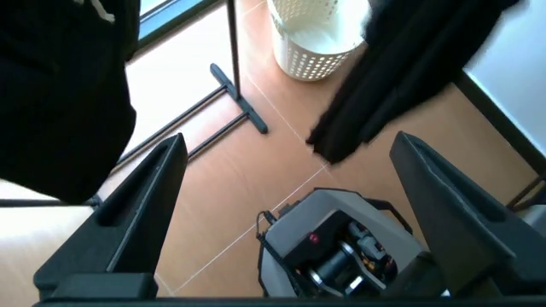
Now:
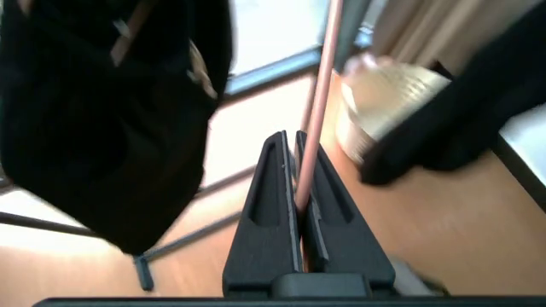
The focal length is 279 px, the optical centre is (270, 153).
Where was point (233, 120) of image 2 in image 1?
[161, 61]
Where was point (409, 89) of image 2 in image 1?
out of view
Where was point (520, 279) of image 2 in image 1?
[445, 148]
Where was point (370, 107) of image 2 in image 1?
[297, 17]
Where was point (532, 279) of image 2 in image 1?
[453, 146]
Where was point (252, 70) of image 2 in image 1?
[166, 0]
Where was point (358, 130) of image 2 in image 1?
[290, 44]
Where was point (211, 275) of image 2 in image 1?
[183, 217]
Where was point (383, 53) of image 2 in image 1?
out of view
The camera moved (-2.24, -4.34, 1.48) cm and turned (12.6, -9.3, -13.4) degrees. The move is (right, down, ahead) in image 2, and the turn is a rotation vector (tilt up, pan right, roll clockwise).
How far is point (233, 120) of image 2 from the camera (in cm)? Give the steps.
Match in image 1: (161, 61)
Lens distortion: small
Corrected for the turn = (161, 61) rotated by (-12.6, 9.3, 13.4) degrees = (229, 112)
Shift in y = 112 - 120 = -8 px, too small to triangulate
Depth: about 138.3 cm
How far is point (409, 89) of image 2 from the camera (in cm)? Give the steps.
Match in image 1: out of view, so can't triangulate
Depth: about 121.6 cm
